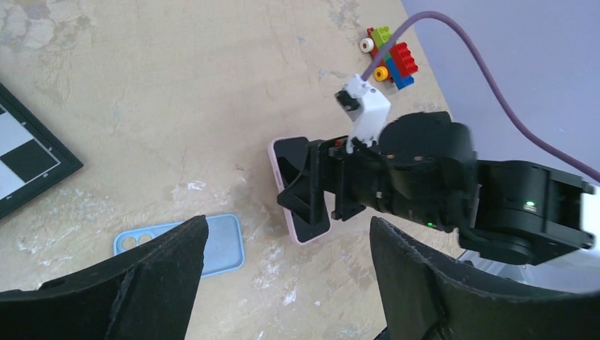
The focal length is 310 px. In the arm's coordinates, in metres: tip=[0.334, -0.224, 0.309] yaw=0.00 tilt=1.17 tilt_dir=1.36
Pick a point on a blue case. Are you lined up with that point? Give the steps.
Blue case: at (223, 251)
Where the gripper would land, going straight down: (195, 245)
Error right in the picture: about 0.038 m
Error up in the picture: about -0.006 m
Picture right, in the arm's axes = (cos(yaw), sin(yaw)) = (cos(0.00), sin(0.00)) = (1.000, 0.000)
Picture up, in the arm's axes = (-sin(yaw), cos(yaw)) = (0.000, 1.000)
Move = error right * picture right + error up * picture up = 0.038 * (1.000, 0.000) + (-0.006) * (0.000, 1.000) = (0.038, -0.006) m
New position = tip + move = (0.334, -0.224) + (0.038, -0.006) = (0.372, -0.230) m
Length of the move = sqrt(0.038^2 + (-0.006)^2) = 0.038 m
Lined up (within 0.02 m)? 0.038 >= 0.02, so no
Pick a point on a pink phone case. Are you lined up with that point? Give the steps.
Pink phone case: at (272, 145)
Where the gripper would land, going straight down: (195, 245)
Error right in the picture: about 0.078 m
Error up in the picture: about 0.132 m
Picture right, in the arm's axes = (cos(yaw), sin(yaw)) = (cos(0.00), sin(0.00)) = (1.000, 0.000)
Picture up, in the arm's axes = (-sin(yaw), cos(yaw)) = (0.000, 1.000)
Move = error right * picture right + error up * picture up = 0.078 * (1.000, 0.000) + 0.132 * (0.000, 1.000) = (0.078, 0.132) m
New position = tip + move = (0.334, -0.224) + (0.078, 0.132) = (0.412, -0.092) m
Length of the move = sqrt(0.078^2 + 0.132^2) = 0.153 m
Lined up (within 0.02 m)? 0.153 >= 0.02, so no
